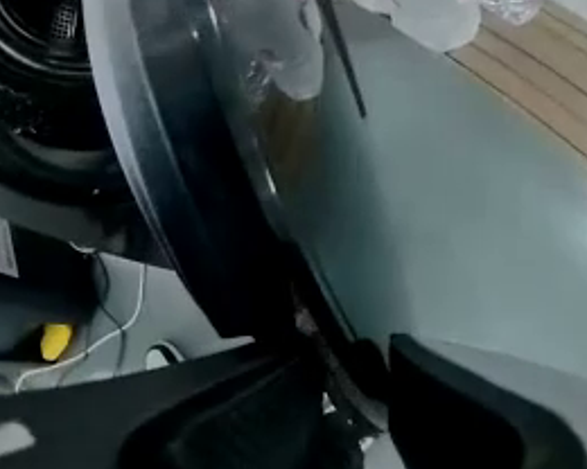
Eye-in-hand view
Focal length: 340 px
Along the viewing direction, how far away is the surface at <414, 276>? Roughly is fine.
approx. 65 cm
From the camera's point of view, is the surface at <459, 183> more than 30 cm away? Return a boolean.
true
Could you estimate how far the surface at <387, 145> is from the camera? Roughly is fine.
approx. 74 cm
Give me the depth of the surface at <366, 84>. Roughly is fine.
approx. 80 cm
